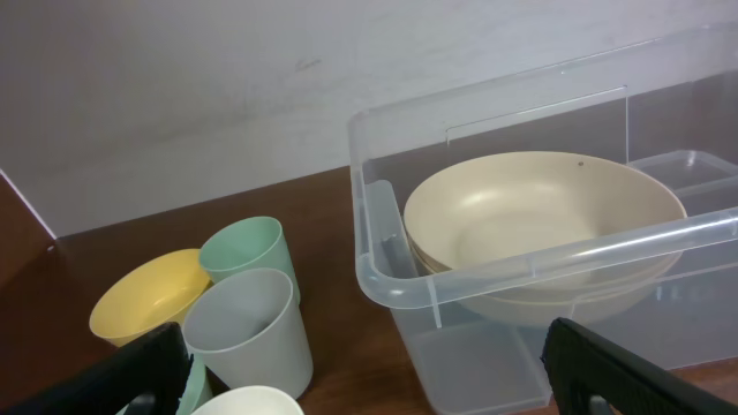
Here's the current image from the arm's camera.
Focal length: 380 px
Q1. Please give distance of pixel (326, 318) from pixel (592, 303). Use inches. A rough figure will do. Number only.
A1. 9

Q2. What's the depth to pixel (592, 303)? Use inches. A rough figure will do. Number only.
A2. 7

Q3. What's the camera depth reading for pixel (511, 316)? Use inches. A rough figure will do. Number only.
A3. 7

Q4. Guess how far pixel (137, 137) is from the lens. Use inches. A rough figure will do. Number only.
A4. 23

Q5. Say the depth of pixel (210, 21). Use inches. A rough figure will do. Number only.
A5. 20

Q6. Depth estimate for pixel (687, 163), please. Use inches. A rough figure will do. Number only.
A6. 16

Q7. What's the range from the camera to pixel (626, 341)? Use inches. A rough figure will do. Number only.
A7. 8

